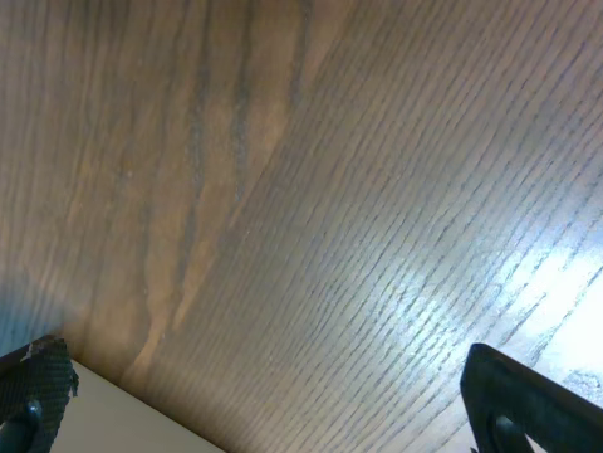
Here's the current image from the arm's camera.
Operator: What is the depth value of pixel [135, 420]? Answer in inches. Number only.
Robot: 9.7
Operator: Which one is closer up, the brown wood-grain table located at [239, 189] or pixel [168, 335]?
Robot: brown wood-grain table located at [239, 189]
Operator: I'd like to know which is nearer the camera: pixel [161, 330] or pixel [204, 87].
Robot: pixel [204, 87]
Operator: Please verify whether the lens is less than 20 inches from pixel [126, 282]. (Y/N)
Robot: Y
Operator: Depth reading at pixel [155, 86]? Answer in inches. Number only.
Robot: 7.4
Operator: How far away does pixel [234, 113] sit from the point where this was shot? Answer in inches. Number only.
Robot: 7.4
